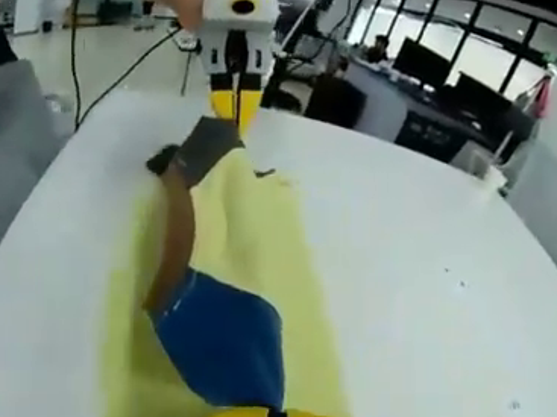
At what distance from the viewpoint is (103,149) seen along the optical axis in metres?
0.433

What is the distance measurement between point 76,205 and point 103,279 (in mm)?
123

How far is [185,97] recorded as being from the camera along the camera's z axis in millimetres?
681

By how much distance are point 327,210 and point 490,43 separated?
4281 millimetres

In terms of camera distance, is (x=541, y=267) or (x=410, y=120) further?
(x=410, y=120)

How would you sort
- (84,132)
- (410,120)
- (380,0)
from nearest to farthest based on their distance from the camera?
(84,132) < (410,120) < (380,0)

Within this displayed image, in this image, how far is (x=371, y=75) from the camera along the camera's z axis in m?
2.473

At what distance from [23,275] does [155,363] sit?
162mm

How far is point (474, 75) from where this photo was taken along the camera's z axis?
131.35 inches

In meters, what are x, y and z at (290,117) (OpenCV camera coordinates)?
(0.029, -0.218, 0.748)

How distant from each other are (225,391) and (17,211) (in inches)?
13.82

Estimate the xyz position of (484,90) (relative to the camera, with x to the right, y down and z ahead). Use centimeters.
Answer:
(222.2, -139.4, 283.3)

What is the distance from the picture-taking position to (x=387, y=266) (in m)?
0.400

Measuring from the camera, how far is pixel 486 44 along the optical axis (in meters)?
3.116

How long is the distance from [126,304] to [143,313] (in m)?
0.018

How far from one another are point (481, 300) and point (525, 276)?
255 mm

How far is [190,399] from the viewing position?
20.0 centimetres

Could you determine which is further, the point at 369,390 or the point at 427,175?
the point at 427,175

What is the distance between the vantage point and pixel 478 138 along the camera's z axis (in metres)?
2.128

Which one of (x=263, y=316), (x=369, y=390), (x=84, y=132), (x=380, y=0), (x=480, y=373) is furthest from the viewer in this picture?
(x=380, y=0)

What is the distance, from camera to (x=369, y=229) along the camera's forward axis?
0.457 metres

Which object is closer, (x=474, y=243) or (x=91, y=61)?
(x=474, y=243)

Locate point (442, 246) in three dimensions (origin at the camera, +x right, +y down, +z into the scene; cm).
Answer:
(27.8, 5.6, 49.4)
